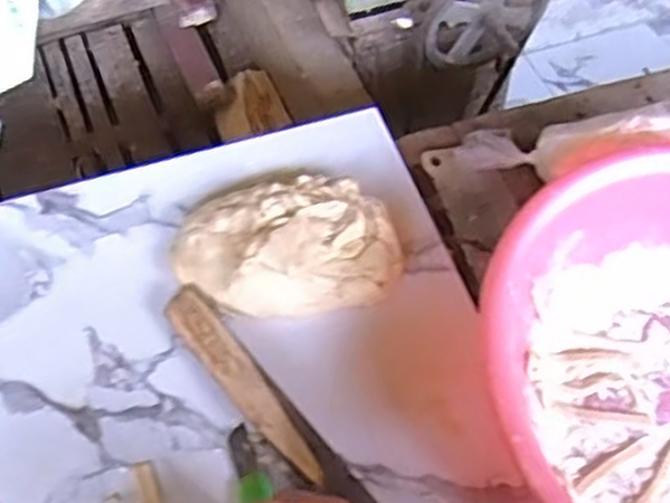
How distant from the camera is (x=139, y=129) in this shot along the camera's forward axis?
1.332 m

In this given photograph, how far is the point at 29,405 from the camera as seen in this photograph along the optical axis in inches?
27.23

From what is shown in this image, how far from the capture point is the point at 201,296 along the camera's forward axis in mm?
728

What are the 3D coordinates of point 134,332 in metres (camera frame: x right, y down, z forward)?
(-0.175, 0.070, 0.728)

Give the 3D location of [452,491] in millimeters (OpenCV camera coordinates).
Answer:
(94, 191, 677)

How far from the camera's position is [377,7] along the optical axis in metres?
1.200

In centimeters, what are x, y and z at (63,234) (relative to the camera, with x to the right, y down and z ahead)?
(-25.6, -1.7, 77.7)

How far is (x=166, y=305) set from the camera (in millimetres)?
728

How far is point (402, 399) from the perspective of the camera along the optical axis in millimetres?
712

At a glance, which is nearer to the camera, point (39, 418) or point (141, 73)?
point (39, 418)

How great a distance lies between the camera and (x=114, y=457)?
674 millimetres

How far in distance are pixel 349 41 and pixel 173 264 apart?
0.585 m

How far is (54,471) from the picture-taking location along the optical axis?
0.665 metres

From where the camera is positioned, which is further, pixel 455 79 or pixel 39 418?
pixel 455 79

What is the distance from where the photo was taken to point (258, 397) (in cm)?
67.7

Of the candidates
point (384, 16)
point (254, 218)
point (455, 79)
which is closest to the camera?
point (254, 218)

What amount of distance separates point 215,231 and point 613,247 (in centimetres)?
37.4

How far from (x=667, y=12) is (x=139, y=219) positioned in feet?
6.012

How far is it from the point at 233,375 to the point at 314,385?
0.071 metres

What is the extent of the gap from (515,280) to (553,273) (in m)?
0.091

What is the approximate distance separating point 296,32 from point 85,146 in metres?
0.390

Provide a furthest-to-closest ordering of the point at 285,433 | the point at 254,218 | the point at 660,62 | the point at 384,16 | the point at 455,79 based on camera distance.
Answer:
the point at 660,62, the point at 455,79, the point at 384,16, the point at 254,218, the point at 285,433

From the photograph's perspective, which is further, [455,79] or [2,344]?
[455,79]
